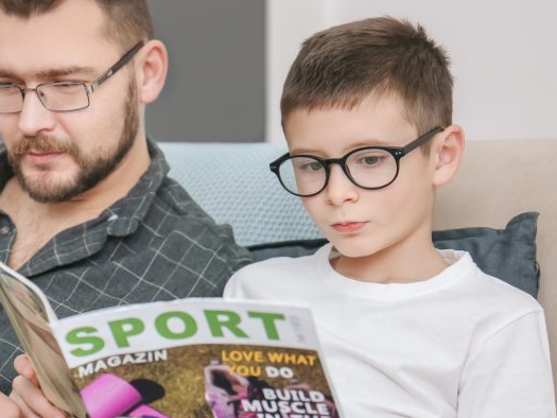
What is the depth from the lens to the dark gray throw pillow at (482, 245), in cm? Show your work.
Edges: (248, 252), (536, 252)
Physical size parallel to the image plane ≈ 34.9 cm
Size in the image = 536 − 248 = 288 px
Focal length ≈ 1120 px
Depth = focal length × physical size / size in the image = 1120 × 34.9 / 288 = 135.7 cm
